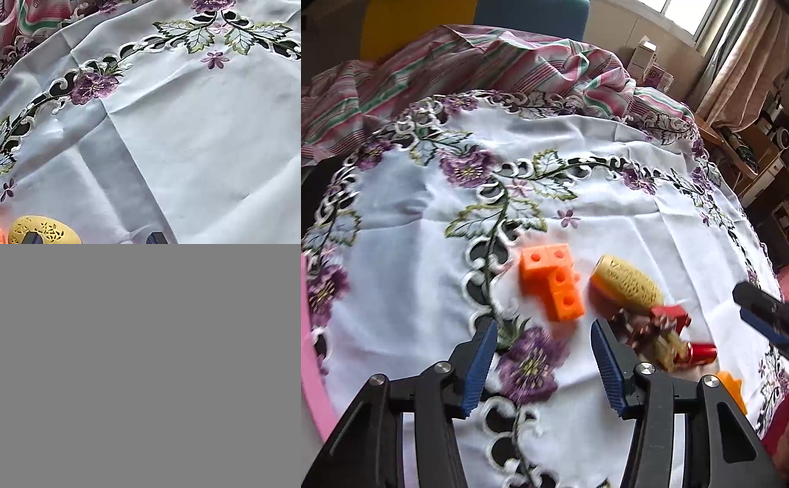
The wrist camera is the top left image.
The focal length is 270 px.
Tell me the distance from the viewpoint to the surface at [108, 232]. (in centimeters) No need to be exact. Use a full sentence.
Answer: Looking through the camera, the surface at [108, 232] is about 19cm away.
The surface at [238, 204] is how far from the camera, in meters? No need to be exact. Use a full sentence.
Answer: From the lens, the surface at [238, 204] is about 0.18m away.
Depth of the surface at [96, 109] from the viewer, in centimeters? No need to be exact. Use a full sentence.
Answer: The camera sees the surface at [96, 109] at a depth of 28cm.
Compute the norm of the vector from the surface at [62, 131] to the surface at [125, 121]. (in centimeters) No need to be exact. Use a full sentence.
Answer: The Euclidean distance from the surface at [62, 131] to the surface at [125, 121] measures 7cm.
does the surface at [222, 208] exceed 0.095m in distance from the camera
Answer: Yes
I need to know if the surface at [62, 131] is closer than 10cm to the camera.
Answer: No
